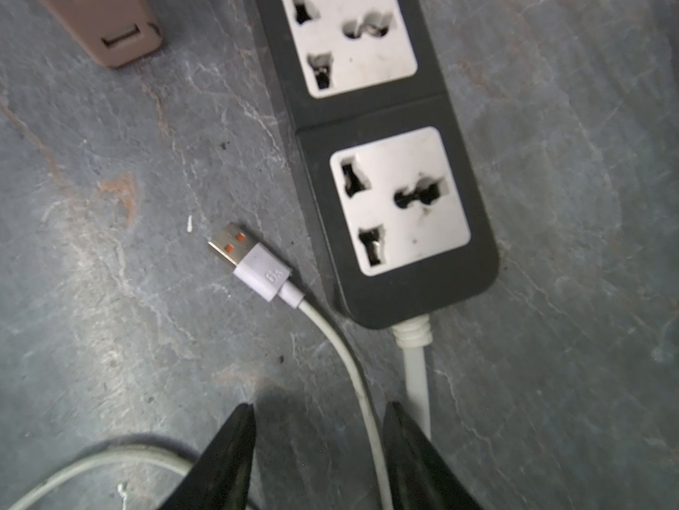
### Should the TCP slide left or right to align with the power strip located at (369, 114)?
My answer: right.

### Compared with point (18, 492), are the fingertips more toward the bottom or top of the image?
The fingertips are nearer the top of the image than point (18, 492).

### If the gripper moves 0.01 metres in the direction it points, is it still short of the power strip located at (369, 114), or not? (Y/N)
Y.

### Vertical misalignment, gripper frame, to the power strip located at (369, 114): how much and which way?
Nudge it 0.085 metres up.

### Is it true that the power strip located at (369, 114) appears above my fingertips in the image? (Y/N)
Y.

